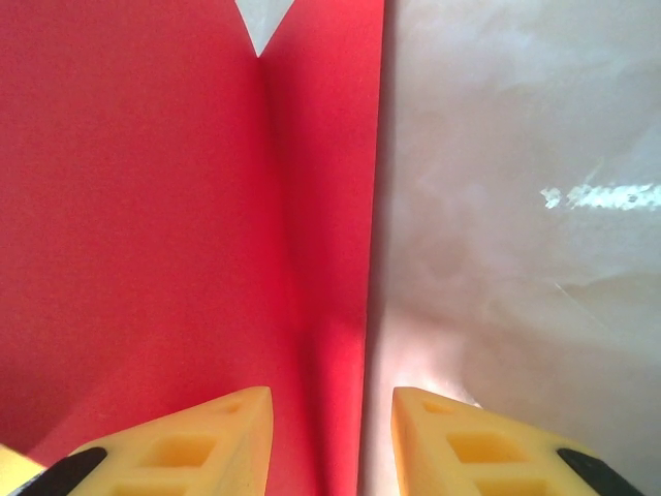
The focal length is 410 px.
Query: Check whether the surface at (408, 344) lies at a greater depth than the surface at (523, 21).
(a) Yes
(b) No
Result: a
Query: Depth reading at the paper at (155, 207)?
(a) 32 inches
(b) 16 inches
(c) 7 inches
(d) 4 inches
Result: d
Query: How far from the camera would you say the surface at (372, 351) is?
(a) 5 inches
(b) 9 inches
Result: a
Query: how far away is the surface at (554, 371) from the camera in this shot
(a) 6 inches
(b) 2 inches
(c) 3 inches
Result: c
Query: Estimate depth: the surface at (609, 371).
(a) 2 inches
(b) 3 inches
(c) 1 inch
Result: b
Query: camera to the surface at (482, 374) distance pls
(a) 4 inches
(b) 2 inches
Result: a
